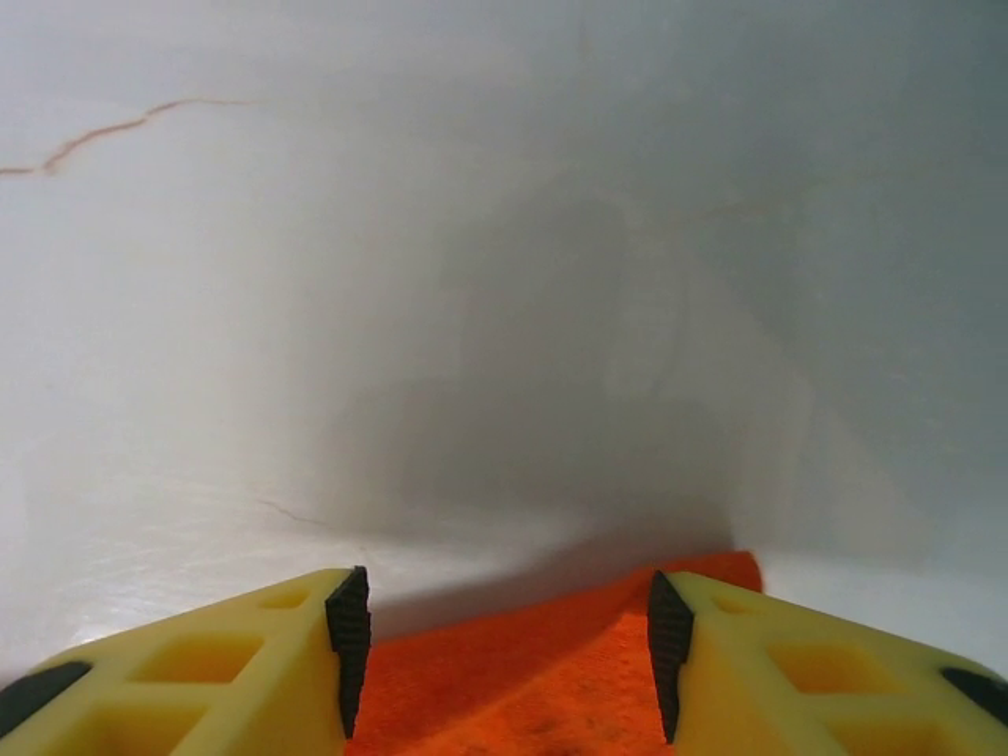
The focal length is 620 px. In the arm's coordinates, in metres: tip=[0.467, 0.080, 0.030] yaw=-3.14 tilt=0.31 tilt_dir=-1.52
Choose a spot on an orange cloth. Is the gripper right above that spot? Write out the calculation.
Orange cloth: at (536, 670)
Where the gripper would land: (510, 561)
Error right in the image ≈ 0.005 m
Error up in the image ≈ -0.018 m
Image right, in the arm's axes = (cos(yaw), sin(yaw)) = (cos(-3.14), sin(-3.14)) = (-1.000, -0.002)
Image up, in the arm's axes = (-sin(yaw), cos(yaw)) = (0.002, -1.000)
Move = error right × image right + error up × image up = 0.005 × (-1.000, -0.002) + (-0.018) × (0.002, -1.000) = (-0.005, 0.018) m
New position = tip + move = (0.467, 0.080) + (-0.005, 0.018) = (0.462, 0.098) m
Distance to move = √((-0.005)² + 0.018²) = 0.019 m
Lined up (within 0.02 m)? 0.019 < 0.02, so yes
